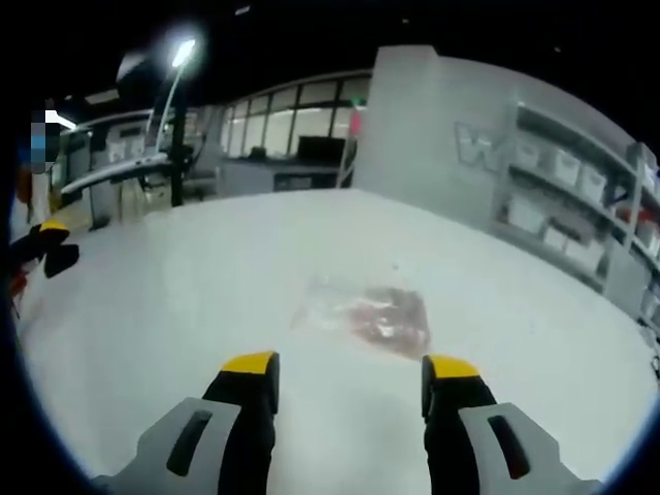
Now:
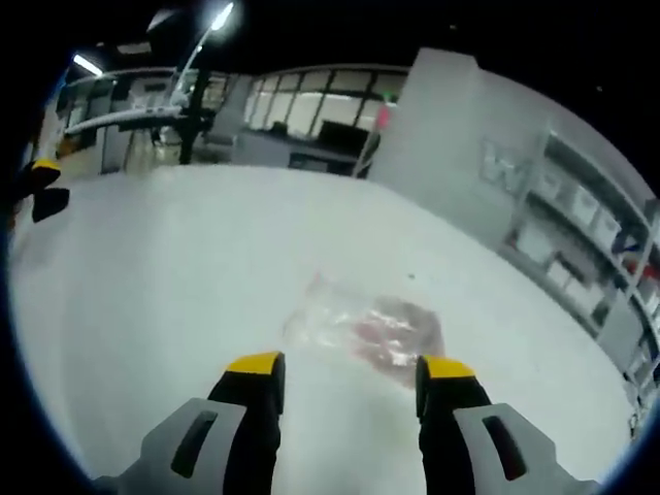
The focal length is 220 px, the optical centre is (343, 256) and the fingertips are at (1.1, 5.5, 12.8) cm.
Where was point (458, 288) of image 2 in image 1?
[443, 269]
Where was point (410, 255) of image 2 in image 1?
[395, 247]
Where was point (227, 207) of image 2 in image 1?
[226, 238]
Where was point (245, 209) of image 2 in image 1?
[243, 237]
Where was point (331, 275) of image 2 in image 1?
[325, 275]
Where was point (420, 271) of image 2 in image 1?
[404, 260]
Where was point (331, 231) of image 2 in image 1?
[321, 241]
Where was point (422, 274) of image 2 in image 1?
[407, 262]
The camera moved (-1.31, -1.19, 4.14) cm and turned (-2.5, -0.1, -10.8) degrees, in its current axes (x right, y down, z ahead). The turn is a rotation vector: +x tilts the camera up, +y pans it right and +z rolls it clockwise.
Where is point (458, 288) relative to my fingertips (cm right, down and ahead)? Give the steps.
In image 1: (443, 269)
Lens distortion: too large to triangulate
Depth ≈ 31.1 cm
Right of the camera ≈ 18.1 cm
Down from the camera ≈ 5.1 cm
From the fingertips = (right, down, depth) - fingertips = (18.1, 5.1, 31.1) - (1.1, 5.5, 12.8) = (17.0, -0.4, 18.3) cm
Between the fingers? no
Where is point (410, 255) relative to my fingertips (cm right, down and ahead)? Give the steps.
In image 1: (395, 247)
Lens distortion: too large to triangulate
Depth ≈ 35.9 cm
Right of the camera ≈ 11.4 cm
Down from the camera ≈ -0.2 cm
From the fingertips = (right, down, depth) - fingertips = (11.4, -0.2, 35.9) - (1.1, 5.5, 12.8) = (10.3, -5.7, 23.1) cm
Between the fingers? no
